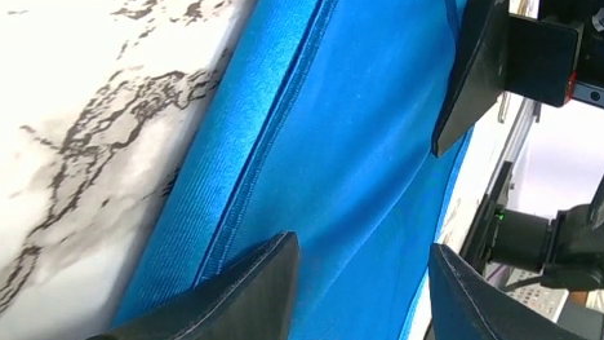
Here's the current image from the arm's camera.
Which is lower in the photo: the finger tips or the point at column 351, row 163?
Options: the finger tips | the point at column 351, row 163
the finger tips

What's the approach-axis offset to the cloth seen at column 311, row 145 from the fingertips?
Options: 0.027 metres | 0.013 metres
0.027 metres

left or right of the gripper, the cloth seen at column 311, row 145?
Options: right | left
left

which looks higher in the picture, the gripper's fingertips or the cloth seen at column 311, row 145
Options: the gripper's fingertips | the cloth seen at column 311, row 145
the cloth seen at column 311, row 145

